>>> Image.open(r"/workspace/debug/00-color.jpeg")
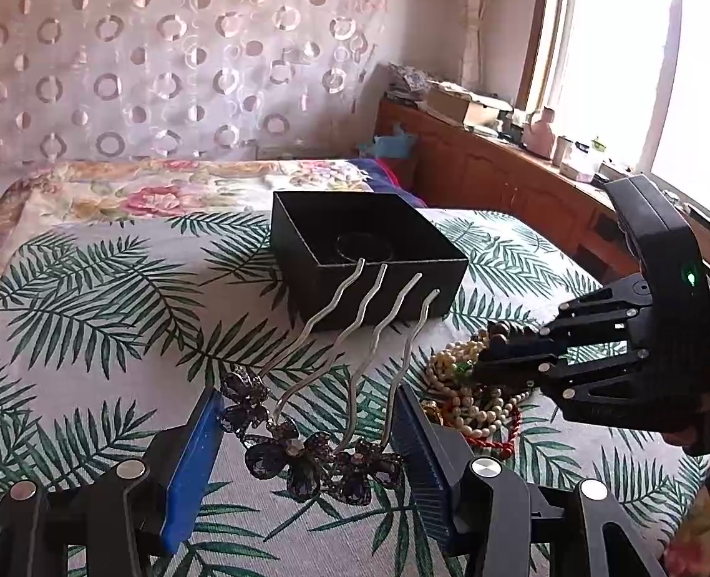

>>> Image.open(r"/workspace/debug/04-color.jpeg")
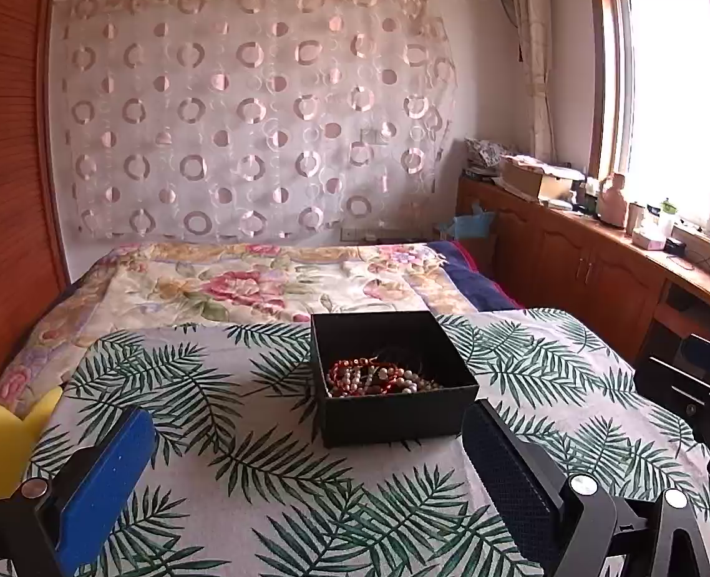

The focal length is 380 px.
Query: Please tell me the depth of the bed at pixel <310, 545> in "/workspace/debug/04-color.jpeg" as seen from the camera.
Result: 0.217 meters
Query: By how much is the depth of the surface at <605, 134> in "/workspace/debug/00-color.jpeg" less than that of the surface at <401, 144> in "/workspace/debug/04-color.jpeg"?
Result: 0.645 meters
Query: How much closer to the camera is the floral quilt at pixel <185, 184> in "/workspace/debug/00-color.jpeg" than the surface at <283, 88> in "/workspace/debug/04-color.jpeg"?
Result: 0.699 meters
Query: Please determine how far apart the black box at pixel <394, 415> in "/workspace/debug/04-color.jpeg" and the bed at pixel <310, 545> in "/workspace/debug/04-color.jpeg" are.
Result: 0.123 meters
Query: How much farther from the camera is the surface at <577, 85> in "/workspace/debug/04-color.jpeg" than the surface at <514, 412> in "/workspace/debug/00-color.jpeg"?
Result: 1.465 meters
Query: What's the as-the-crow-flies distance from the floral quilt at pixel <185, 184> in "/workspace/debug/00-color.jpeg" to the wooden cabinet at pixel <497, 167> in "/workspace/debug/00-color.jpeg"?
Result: 1.311 meters
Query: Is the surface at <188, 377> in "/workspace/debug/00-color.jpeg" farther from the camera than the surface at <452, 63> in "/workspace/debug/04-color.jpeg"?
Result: no
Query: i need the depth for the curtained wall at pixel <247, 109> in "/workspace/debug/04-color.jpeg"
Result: 1.887 meters
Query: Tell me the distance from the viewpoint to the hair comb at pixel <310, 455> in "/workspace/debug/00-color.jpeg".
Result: 0.104 meters
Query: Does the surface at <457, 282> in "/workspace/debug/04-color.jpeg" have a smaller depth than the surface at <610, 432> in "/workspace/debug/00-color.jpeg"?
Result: no
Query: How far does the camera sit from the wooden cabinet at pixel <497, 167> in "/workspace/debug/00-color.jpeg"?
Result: 1.607 meters
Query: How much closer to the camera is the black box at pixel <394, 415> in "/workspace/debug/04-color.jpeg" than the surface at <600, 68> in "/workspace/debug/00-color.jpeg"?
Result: 1.165 meters
